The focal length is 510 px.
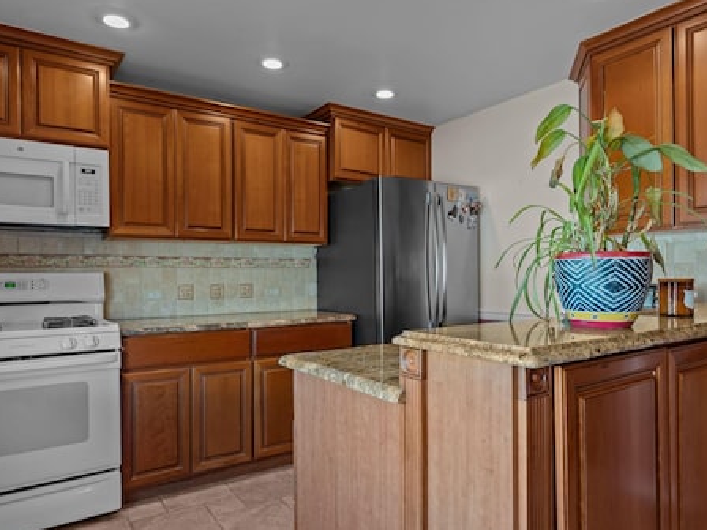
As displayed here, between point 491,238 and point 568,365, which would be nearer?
point 568,365

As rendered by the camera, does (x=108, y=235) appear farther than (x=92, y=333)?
Yes

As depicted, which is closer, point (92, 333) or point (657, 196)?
point (657, 196)

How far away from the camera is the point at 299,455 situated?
1.68m

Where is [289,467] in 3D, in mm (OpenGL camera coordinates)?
(-398, -1278, -3226)

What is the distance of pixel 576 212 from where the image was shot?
1.25 metres

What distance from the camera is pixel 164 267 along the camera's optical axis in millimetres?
3379

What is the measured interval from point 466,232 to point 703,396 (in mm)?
2429

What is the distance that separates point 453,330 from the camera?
1.23 m

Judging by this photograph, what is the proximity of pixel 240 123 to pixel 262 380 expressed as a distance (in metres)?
1.63

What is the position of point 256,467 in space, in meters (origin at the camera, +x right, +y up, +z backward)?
(-0.59, -1.24, -3.12)

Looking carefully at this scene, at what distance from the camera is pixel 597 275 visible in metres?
1.19

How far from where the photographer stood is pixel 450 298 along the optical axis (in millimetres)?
3599

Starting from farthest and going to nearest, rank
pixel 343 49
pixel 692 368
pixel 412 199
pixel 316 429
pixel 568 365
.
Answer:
pixel 412 199 → pixel 343 49 → pixel 316 429 → pixel 692 368 → pixel 568 365

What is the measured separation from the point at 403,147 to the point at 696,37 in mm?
2115

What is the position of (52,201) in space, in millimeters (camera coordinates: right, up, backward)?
(-1508, 319, -2657)

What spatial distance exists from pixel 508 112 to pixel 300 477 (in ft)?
9.28

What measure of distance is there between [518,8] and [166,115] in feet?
6.60

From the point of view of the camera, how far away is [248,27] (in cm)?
252

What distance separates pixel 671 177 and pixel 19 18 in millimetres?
3045

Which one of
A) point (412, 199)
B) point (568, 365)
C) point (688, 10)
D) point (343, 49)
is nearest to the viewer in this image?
point (568, 365)

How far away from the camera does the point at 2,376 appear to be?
2.27 metres

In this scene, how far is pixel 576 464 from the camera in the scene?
998 millimetres
